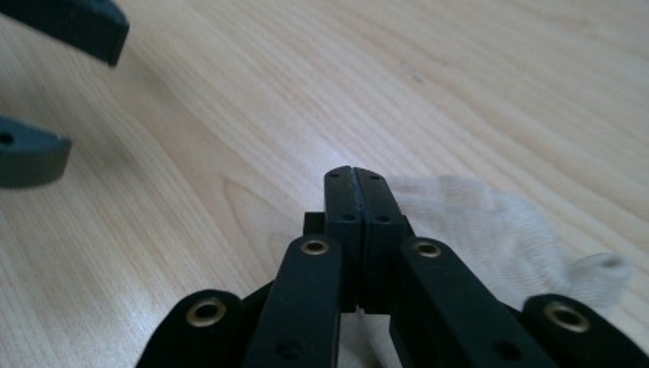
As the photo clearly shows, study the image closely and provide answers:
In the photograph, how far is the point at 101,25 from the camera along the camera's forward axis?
0.365 feet

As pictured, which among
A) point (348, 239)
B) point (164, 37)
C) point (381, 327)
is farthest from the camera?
point (164, 37)

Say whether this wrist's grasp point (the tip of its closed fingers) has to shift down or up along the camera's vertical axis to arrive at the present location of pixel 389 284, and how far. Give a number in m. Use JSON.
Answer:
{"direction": "down", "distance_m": 0.017}

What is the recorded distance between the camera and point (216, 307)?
0.192 ft

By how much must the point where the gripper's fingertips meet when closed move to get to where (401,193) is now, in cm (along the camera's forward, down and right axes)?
(2.4, -0.2, 2.3)

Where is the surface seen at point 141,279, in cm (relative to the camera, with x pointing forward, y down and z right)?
(11.7, 3.4, -6.4)

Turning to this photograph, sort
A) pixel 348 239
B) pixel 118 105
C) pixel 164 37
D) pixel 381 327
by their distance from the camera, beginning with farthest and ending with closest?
1. pixel 164 37
2. pixel 118 105
3. pixel 381 327
4. pixel 348 239

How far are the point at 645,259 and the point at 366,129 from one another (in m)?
0.118

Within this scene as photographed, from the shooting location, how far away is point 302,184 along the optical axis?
138 millimetres

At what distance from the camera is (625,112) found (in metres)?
0.163

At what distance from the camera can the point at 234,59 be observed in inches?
6.90

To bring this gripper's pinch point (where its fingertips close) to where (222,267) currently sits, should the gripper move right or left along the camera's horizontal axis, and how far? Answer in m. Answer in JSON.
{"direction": "left", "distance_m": 0.045}

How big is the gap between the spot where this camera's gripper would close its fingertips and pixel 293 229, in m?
0.028

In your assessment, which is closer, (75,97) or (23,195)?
(23,195)

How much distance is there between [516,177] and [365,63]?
0.302ft

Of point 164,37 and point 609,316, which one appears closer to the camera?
point 609,316

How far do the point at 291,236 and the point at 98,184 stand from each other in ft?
0.274

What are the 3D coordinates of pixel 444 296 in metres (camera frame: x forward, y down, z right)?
(0.057, 0.019, 0.021)

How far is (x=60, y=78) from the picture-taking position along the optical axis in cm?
16.5

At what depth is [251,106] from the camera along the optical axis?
0.159 meters

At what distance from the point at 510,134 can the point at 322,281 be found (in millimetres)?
134

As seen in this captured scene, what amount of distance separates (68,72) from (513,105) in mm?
224

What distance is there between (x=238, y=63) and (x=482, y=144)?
127 mm

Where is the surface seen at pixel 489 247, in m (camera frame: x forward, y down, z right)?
(0.124, 0.024, 0.062)

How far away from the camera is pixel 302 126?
0.502ft

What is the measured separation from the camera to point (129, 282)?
11.6cm

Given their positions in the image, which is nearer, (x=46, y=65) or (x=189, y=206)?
(x=189, y=206)
